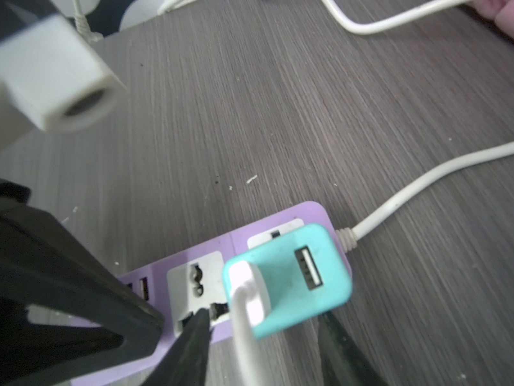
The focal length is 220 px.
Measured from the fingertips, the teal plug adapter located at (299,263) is 2.5 cm away.
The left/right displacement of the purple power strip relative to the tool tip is 2.3 cm to the left.
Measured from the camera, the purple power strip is 11.9 cm away.
